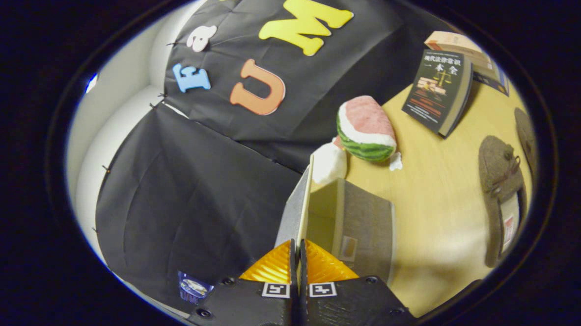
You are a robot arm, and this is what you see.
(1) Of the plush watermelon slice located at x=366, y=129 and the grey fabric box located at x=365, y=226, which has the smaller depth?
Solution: The grey fabric box
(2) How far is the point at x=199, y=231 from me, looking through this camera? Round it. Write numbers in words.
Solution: Seventy-six centimetres
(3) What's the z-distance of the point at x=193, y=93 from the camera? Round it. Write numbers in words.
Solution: Eighty-nine centimetres
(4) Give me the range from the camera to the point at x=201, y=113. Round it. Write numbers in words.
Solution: Ninety-nine centimetres
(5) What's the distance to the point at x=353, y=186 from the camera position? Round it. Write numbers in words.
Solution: Twenty-four centimetres
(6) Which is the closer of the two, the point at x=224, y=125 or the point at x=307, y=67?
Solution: The point at x=307, y=67
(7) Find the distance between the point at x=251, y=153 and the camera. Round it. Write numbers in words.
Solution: One hundred six centimetres
